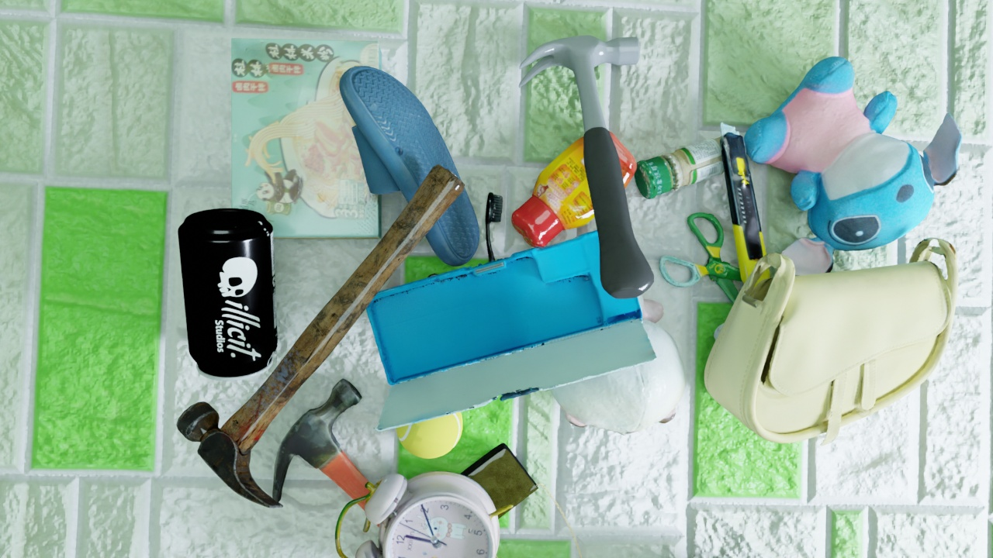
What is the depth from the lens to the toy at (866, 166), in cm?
72.3
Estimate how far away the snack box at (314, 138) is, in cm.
70.4
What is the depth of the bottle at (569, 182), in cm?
72.2
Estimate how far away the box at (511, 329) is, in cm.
62.1
